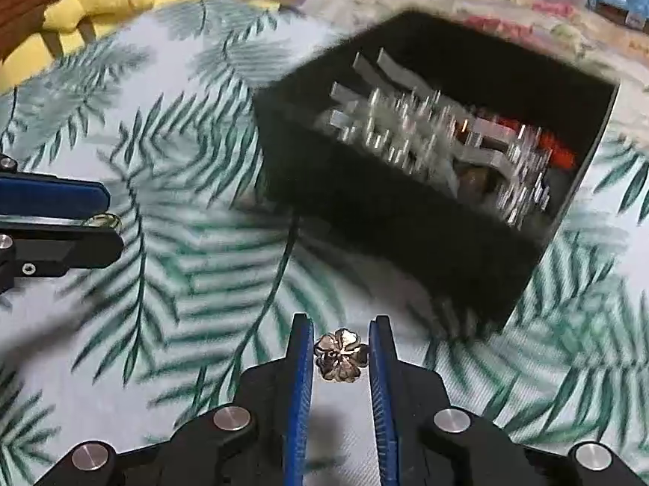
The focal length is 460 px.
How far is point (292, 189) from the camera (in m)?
0.21
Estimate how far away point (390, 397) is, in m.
0.09
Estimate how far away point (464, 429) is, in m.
0.08
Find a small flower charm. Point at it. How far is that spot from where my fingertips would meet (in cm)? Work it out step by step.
Where the fingertips would meet: pixel (344, 344), depth ≈ 12.9 cm
Small flower charm: pixel (341, 354), depth ≈ 12.0 cm
Forward = object depth - fingertip depth = 12.0 - 12.9 = -0.9 cm
Right of the fingertips ≈ -0.1 cm
Down from the fingertips ≈ 0.0 cm
Distance = √(forward² + right² + down²) = √((-0.9)² + (-0.1)² + 0.0²) = 0.9 cm
